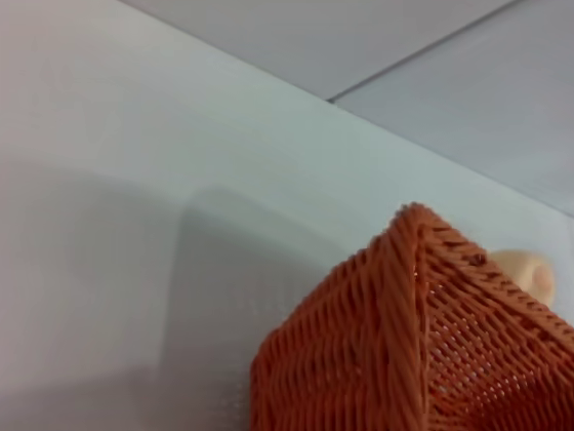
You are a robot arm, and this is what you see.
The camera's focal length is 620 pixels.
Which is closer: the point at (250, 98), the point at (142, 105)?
point at (142, 105)
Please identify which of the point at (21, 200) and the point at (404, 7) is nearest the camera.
point at (21, 200)
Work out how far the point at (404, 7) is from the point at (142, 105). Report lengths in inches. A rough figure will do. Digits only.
6
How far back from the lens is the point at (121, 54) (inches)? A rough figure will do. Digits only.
12
